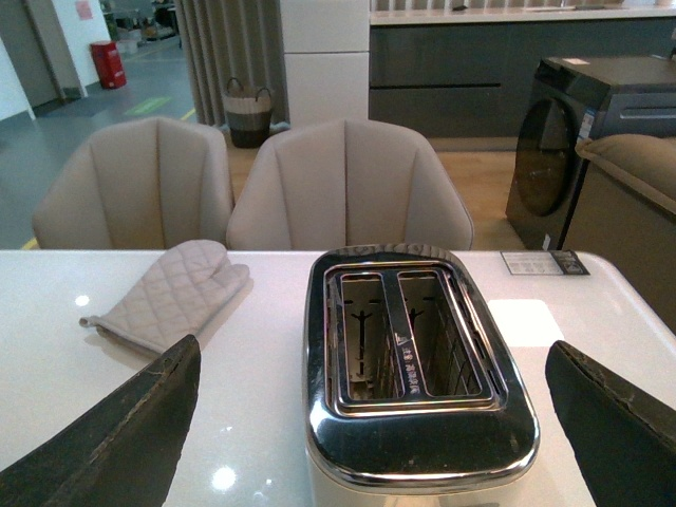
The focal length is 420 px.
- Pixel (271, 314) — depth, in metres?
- 0.639 m
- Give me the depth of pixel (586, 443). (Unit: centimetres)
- 8.6 cm
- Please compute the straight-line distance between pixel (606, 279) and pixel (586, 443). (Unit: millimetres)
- 735 mm
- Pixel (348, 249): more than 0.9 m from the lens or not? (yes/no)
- no
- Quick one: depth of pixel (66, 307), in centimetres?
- 65.1 cm
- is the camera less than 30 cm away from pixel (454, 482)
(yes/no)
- yes
